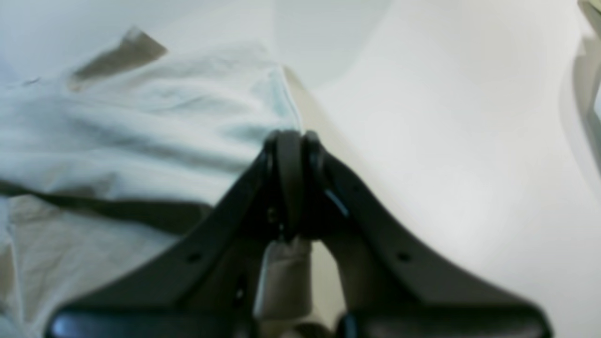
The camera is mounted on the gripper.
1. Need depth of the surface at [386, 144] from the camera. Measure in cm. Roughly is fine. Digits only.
19
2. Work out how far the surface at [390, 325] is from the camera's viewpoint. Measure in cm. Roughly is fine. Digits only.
4
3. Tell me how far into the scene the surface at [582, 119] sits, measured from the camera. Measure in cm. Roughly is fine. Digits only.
18
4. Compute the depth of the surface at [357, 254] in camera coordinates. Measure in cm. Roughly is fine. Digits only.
7
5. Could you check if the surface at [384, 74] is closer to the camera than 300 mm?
yes
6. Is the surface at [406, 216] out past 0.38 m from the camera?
no
